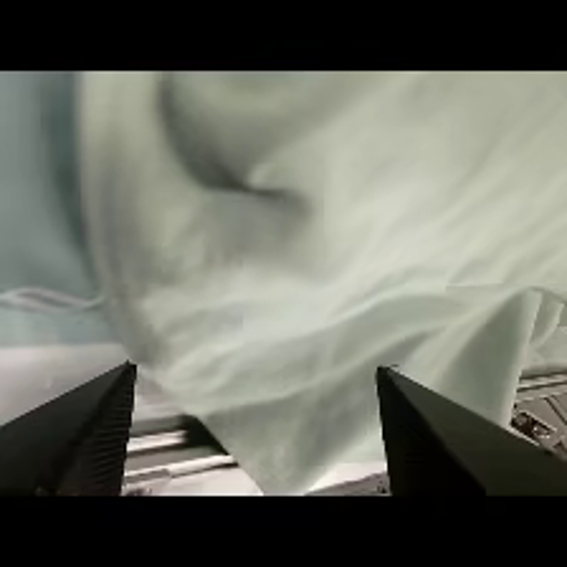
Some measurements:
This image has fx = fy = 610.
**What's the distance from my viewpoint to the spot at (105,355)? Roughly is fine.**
0.19 meters

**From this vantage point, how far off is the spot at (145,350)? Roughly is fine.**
0.19 meters

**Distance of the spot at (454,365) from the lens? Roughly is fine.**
0.29 meters

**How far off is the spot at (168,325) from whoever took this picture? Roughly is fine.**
0.19 meters

